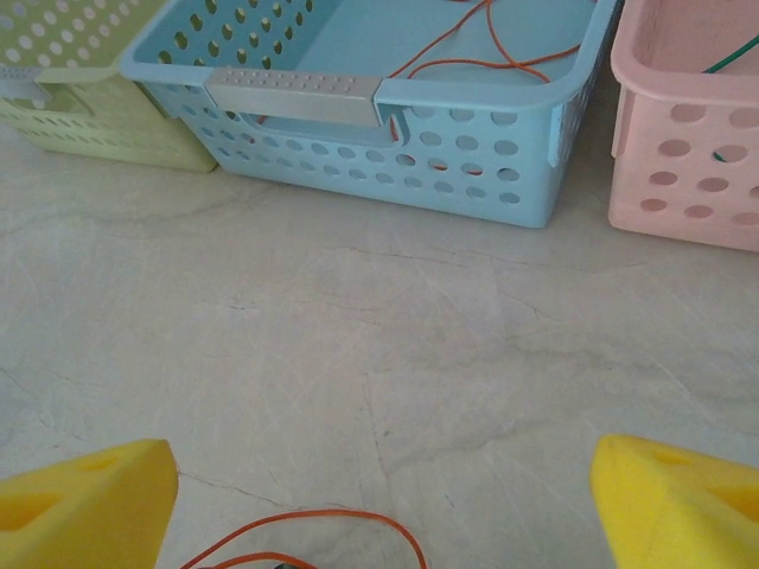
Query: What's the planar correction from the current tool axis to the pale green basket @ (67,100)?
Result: Left 18 cm, up 5 cm.
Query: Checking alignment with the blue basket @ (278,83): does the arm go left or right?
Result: Left.
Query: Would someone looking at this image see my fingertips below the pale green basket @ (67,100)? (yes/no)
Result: Yes.
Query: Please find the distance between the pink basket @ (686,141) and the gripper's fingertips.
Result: Approx. 13 cm.
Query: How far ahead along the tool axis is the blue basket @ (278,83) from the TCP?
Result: Approx. 12 cm.
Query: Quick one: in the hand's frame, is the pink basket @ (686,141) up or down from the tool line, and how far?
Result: Up 5 cm.
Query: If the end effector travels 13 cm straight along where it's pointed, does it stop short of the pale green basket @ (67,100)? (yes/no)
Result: Yes.
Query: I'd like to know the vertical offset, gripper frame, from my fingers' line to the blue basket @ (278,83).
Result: Up 6 cm.
